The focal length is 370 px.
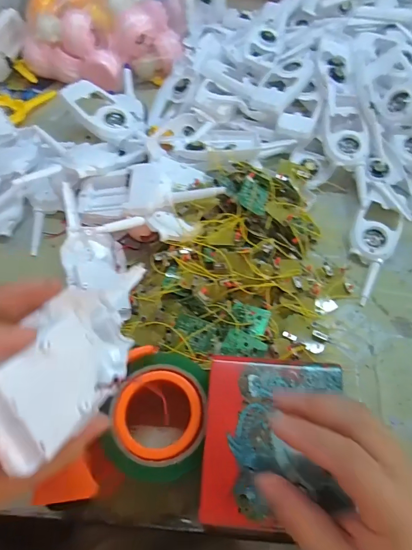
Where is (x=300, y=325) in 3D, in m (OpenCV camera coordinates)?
(0.103, 0.055, 0.395)

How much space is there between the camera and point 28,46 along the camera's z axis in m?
0.58

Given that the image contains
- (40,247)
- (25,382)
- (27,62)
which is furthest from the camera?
(27,62)

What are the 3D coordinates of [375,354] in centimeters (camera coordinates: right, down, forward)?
(18.7, 8.7, 39.7)

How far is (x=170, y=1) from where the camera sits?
0.60 m

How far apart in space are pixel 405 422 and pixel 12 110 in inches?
25.66

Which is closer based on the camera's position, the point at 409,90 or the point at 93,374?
the point at 93,374

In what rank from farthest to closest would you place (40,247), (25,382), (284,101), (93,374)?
(284,101), (40,247), (93,374), (25,382)

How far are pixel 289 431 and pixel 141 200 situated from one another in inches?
11.35

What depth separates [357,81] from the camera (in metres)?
0.52

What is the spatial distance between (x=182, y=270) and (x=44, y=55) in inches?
16.76

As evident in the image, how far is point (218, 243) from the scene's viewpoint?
410 millimetres

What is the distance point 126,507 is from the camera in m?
0.33

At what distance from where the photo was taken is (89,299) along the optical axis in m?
0.24

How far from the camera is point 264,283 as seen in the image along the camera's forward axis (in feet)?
1.31

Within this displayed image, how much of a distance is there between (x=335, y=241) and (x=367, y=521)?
1.161 ft

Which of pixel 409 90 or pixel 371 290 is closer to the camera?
pixel 371 290

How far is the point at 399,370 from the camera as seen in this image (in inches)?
15.44

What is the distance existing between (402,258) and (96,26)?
1.753 feet

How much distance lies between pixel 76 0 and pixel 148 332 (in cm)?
49.0

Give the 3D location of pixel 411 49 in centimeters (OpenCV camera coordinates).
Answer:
(29.1, -31.7, 52.2)

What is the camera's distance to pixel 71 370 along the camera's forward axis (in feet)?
0.64
